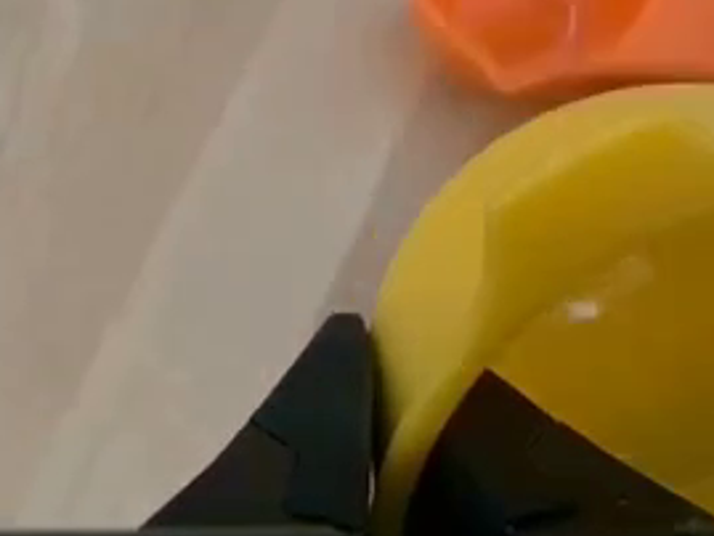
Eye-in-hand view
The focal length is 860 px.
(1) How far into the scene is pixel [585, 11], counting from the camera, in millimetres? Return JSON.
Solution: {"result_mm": 213}
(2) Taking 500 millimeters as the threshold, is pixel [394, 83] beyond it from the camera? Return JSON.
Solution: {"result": false}
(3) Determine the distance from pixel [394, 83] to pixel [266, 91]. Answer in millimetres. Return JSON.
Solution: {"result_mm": 34}
